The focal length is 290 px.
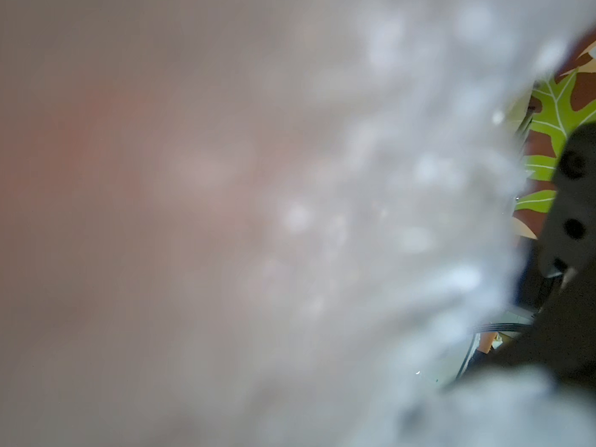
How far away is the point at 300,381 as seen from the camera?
0.104 meters

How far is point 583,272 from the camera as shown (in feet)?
0.229

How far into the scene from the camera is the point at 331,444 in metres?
0.093

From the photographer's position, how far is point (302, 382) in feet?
0.340
